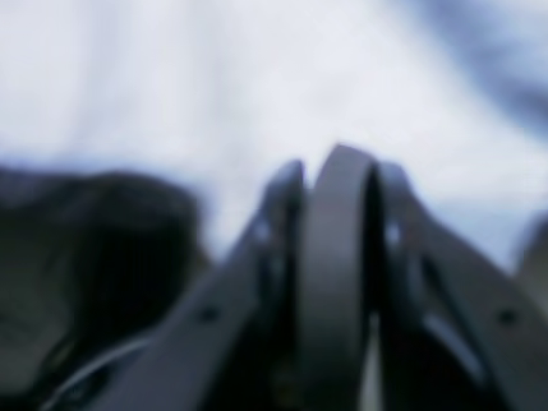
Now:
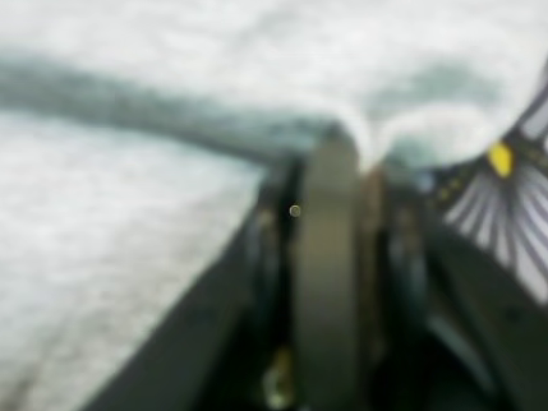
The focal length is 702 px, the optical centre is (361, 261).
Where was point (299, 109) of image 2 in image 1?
out of view
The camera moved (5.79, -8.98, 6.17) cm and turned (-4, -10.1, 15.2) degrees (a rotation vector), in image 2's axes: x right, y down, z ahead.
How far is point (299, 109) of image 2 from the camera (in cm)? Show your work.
In image 1: out of view, so can't triangulate
Depth by eye ~ 11.2 cm
